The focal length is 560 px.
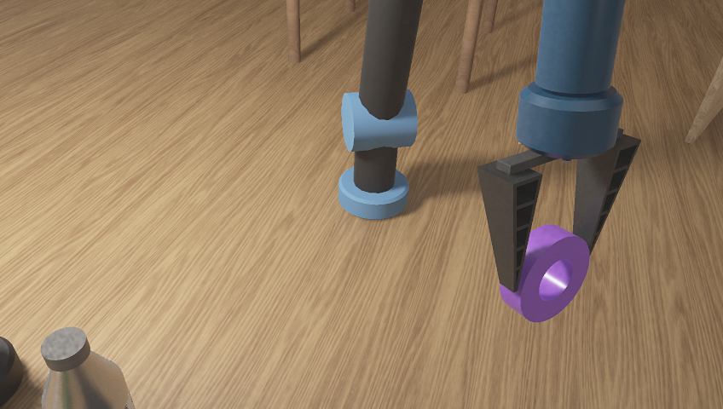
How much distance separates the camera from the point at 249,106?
108.4 cm

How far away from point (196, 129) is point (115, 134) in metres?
0.137

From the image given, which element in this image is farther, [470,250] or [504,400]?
[470,250]

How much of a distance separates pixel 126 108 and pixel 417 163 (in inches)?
22.00

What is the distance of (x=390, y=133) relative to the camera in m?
0.749

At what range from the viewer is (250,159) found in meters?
0.937

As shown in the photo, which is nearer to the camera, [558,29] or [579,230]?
[558,29]

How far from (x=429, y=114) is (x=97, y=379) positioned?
31.80 inches

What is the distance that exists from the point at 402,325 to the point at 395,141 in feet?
0.813

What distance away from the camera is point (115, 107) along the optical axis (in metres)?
1.058

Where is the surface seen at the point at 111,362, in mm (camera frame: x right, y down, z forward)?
(-199, 126, 447)

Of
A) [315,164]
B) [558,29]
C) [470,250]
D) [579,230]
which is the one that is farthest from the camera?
[315,164]

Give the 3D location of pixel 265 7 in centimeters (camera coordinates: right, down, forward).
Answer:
(-26.4, -54.3, 154.5)

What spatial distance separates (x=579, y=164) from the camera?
37.7 cm

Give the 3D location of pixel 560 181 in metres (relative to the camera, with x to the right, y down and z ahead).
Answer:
(0.329, -0.039, 0.927)

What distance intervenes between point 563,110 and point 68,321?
1.957 feet

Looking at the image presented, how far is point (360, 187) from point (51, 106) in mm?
641

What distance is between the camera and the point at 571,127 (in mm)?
308

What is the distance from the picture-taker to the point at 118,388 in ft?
1.428

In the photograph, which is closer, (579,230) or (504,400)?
(579,230)

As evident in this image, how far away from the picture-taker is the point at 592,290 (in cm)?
72.8

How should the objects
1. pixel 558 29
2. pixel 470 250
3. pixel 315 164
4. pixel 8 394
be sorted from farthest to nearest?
pixel 315 164 > pixel 470 250 > pixel 8 394 > pixel 558 29

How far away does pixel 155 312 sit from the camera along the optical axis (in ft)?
2.189
